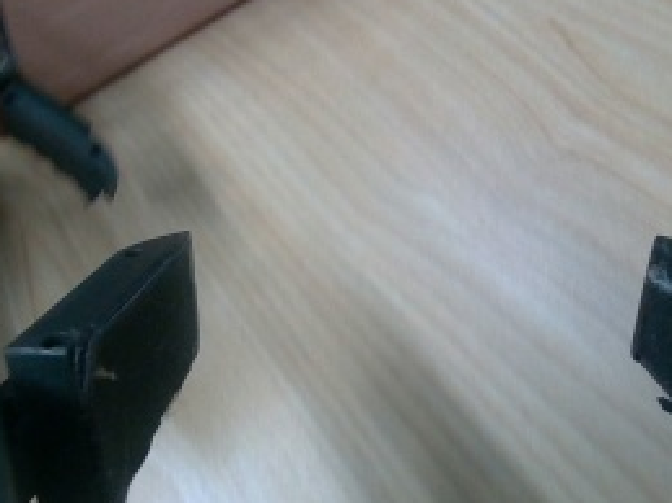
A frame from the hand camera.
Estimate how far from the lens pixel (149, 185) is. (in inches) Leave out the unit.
9.2

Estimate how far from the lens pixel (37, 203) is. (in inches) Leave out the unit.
9.5

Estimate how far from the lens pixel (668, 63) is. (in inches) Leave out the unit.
8.1

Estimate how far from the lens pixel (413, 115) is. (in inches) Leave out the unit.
8.7

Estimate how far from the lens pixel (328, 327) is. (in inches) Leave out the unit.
7.2

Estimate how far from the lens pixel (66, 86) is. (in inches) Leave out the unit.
10.3

